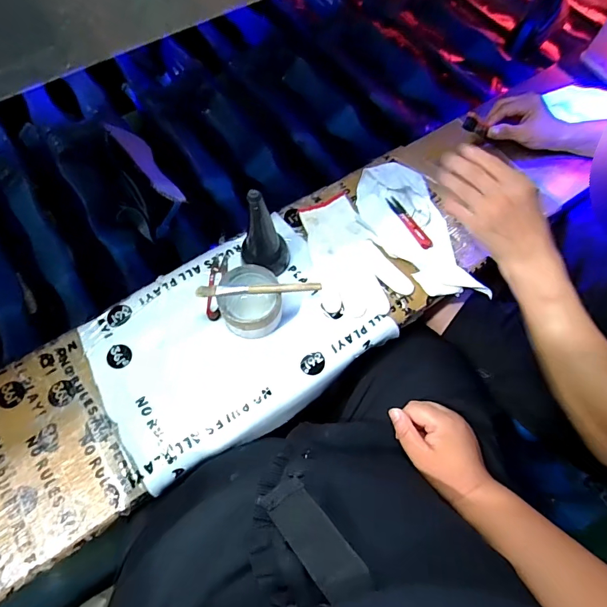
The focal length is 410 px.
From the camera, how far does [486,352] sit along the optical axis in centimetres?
67.8

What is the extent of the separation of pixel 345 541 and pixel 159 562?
0.148 m

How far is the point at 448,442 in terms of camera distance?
43.3 cm

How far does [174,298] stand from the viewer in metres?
0.577

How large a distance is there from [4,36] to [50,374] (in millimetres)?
408

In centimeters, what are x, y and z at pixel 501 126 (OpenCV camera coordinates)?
(32.3, -29.0, 67.3)

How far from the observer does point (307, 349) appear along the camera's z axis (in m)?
0.551

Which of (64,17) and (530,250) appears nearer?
(64,17)

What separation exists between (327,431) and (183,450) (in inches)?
6.89

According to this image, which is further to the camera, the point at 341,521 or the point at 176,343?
the point at 176,343

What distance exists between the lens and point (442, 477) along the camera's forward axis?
1.410ft

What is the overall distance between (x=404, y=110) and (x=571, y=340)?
2.634 ft

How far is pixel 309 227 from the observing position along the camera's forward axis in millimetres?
624

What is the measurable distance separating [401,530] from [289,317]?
318 millimetres

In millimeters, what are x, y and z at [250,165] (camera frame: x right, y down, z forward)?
(-99, -259, 773)

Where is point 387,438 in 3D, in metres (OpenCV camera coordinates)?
(0.096, 0.155, 0.473)

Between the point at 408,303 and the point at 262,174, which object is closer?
the point at 408,303

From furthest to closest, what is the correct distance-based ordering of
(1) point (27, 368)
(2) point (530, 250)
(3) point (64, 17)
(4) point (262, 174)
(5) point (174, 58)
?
(5) point (174, 58) → (4) point (262, 174) → (1) point (27, 368) → (2) point (530, 250) → (3) point (64, 17)

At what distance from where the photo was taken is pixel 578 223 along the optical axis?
727mm

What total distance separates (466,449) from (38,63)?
496 mm

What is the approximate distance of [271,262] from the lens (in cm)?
58.5

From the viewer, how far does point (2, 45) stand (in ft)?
0.854

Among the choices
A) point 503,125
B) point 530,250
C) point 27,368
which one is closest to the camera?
point 530,250
